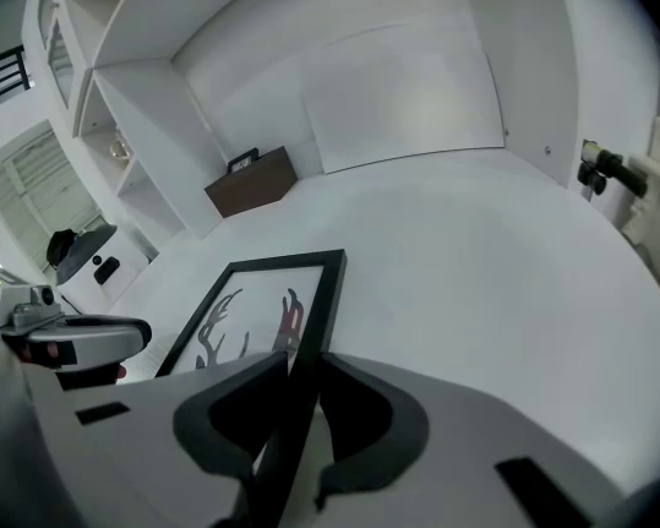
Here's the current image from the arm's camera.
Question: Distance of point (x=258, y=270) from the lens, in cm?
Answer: Point (x=258, y=270) sits about 19.2cm away.

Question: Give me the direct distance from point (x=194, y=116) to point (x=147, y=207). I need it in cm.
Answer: ~33.5cm

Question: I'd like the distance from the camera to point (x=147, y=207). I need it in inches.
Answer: Its depth is about 16.9in.

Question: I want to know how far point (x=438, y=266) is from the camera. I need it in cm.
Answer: Approximately 14.2cm.

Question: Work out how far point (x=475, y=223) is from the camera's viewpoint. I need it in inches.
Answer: Maybe 6.4in.

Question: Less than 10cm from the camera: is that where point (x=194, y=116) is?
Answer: no

